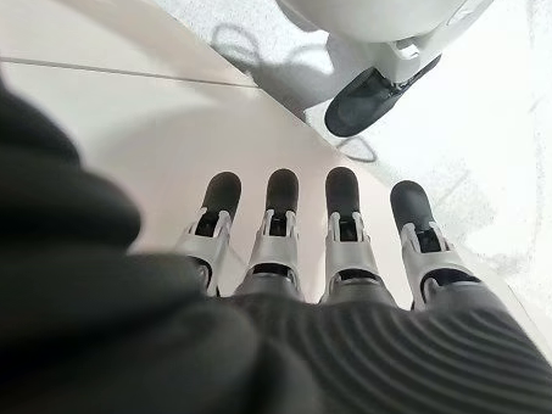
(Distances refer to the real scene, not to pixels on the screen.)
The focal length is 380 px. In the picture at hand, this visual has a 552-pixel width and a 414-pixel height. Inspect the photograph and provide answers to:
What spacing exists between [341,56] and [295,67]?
0.07 metres

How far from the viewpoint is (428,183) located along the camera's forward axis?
531 millimetres

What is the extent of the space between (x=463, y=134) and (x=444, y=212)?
0.11 meters

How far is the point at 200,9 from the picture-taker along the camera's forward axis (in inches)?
20.81

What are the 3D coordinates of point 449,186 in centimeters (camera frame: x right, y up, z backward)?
(23.8, 2.9, -52.5)

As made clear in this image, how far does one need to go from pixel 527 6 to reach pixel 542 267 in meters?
0.33

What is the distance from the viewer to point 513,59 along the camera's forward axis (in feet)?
1.51

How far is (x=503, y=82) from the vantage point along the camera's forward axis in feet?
1.54

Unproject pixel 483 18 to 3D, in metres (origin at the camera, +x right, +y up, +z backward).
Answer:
(0.258, 0.235, -0.456)

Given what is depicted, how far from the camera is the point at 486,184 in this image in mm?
512

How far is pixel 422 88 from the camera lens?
1.632ft

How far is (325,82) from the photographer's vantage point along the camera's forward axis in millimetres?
516

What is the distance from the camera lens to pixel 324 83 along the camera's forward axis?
517 mm

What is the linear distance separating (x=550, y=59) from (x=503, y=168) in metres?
0.14

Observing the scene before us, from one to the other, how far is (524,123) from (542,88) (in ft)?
0.15

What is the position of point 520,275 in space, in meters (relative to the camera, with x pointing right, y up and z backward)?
(0.331, -0.090, -0.534)

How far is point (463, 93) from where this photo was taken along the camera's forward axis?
1.596ft
